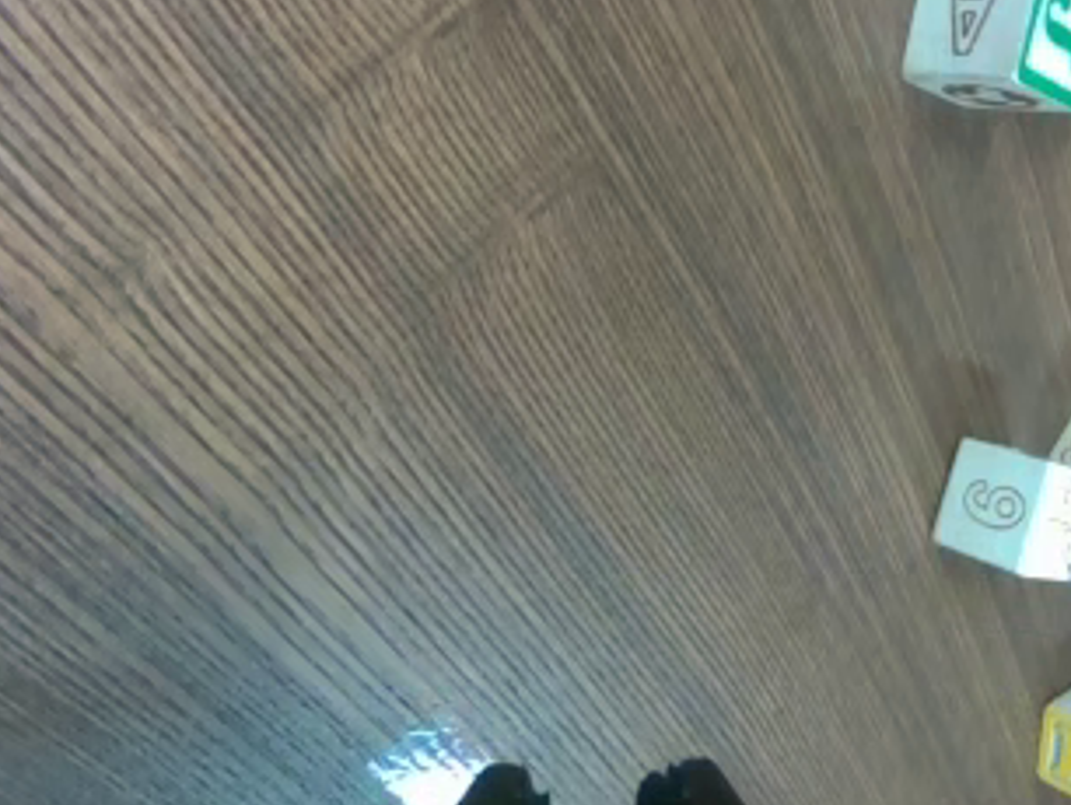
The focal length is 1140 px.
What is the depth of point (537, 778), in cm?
24.0
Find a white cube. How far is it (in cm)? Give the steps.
Pixel: (1020, 502)
Edges: (1001, 570), (1033, 459)
Size in the image = sqrt((1033 - 1001)^2 + (570 - 459)^2) = 116 px
Real size ≈ 3.0 cm
Depth = focal length * real size / size in the image = 1140 * 3.0 / 116 = 29.5 cm
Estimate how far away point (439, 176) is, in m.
0.192
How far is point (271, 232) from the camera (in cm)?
17.6
